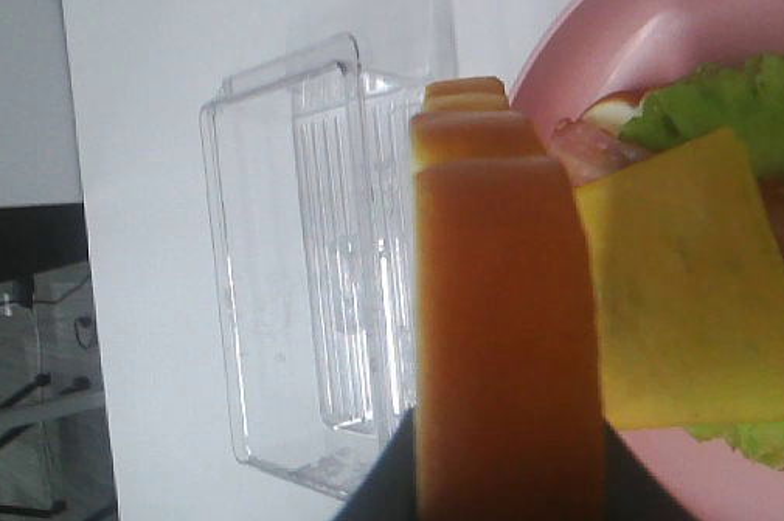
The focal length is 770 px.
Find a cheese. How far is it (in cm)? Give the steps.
Pixel: (704, 332)
Edges: (673, 148), (718, 422)
Size in pixels = √((718 − 673)² + (422 − 148)²) = 278 px
Physical size ≈ 8.0 cm
Distance = focal length × physical size / size in pixels = 770 × 8.0 / 278 = 22.2 cm
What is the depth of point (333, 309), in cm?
41.8
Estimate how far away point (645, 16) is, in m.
0.252
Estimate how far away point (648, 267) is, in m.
0.229
